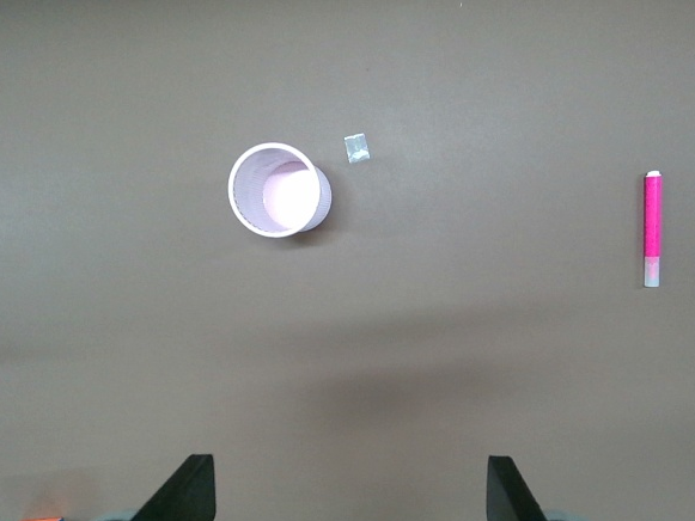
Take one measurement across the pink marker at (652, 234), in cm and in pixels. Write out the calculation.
Physical size: about 13.0 cm
Endpoints: (652, 286), (653, 171)
Size in the image = sqrt((653 - 652)^2 + (286 - 171)^2) = 115 px
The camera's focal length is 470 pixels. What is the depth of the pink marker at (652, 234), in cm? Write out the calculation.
Depth = focal length * physical size / size in the image = 470 * 13.0 / 115 = 53.1 cm
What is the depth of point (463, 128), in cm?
51.2
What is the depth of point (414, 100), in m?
0.509
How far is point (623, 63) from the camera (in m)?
0.494
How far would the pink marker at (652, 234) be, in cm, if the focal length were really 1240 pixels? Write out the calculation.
Depth = focal length * physical size / size in the image = 1240 * 13.0 / 115 = 140.2 cm
